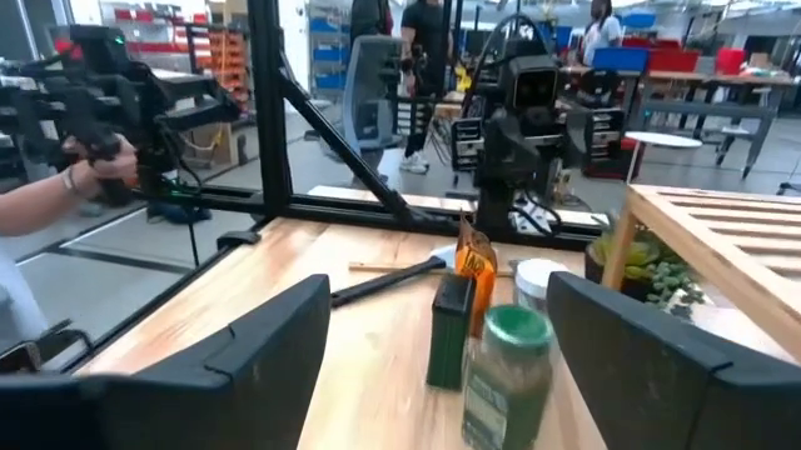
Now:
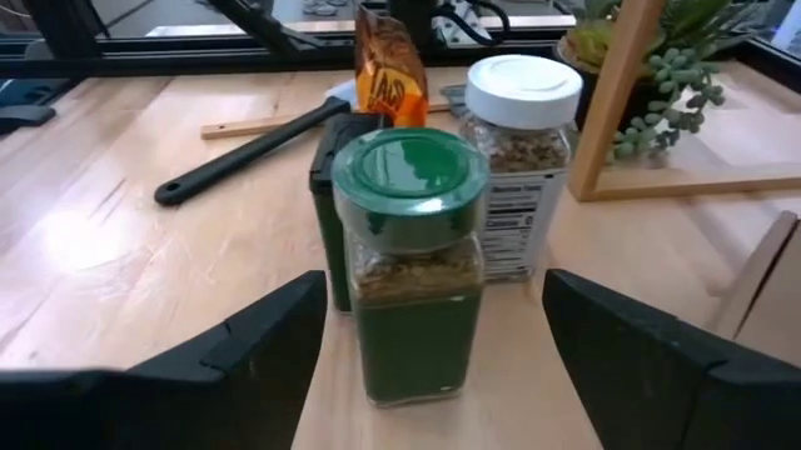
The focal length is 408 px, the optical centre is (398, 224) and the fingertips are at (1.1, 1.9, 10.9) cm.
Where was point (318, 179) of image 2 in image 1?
[437, 306]
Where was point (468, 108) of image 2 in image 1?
[517, 284]
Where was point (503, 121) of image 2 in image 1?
[532, 293]
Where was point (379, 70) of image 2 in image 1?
[470, 252]
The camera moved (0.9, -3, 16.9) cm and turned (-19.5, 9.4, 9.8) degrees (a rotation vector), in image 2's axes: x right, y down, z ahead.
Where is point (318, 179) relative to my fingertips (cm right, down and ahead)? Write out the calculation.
Match in image 1: (437, 306)
Lens distortion: small
Corrected for the turn = (437, 306) rotated by (19.5, -9.4, -9.8) degrees = (371, 164)
Disparity in x = 371 − 318 = 53 px
Pixels from centre = 371 − 398 = -27 px
Depth = (focal length × move right − pixels from centre × move ahead) ÷ disparity = (408 × 0.9 − (-27) × 16.9) ÷ 53 = (367.2 − (-456.3)) ÷ 53 = 823.5 ÷ 53 = 15.5 cm
Right of the camera = (x − centre x) × depth ÷ focal length = (318 − 398) × 15.5 ÷ 408 = -3.0 cm
Down from the camera = (y − centre y) × depth ÷ focal length = (179 − 224) × 15.5 ÷ 408 = -1.7 cm
Offset = (right, down, depth) − fingertips = (-3.0, -1.7, 15.5) − (1.1, 1.9, 10.9) = (-4.1, -3.6, 4.6) cm
Between the fingers? no
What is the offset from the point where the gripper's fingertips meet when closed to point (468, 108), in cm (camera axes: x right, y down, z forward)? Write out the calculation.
Match in image 1: (517, 284)
Lens distortion: small
Corrected for the turn = (517, 284) rotated by (19.5, -9.4, -9.8) degrees = (444, 129)
Disparity in x = 444 − 468 = -24 px
Pixels from centre = 444 − 398 = 46 px
Depth = (focal length × move right − pixels from centre × move ahead) ÷ disparity = (408 × 0.9 − 46 × 16.9) ÷ (-24) = (367.2 − 777.4) ÷ (-24) = -410.2 ÷ (-24) = 17.1 cm
Right of the camera = (x − centre x) × depth ÷ focal length = (468 − 398) × 17.1 ÷ 408 = 2.9 cm
Down from the camera = (y − centre y) × depth ÷ focal length = (108 − 224) × 17.1 ÷ 408 = -4.9 cm
Offset = (right, down, depth) − fingertips = (2.9, -4.9, 17.1) − (1.1, 1.9, 10.9) = (1.8, -6.8, 6.2) cm
Between the fingers? no
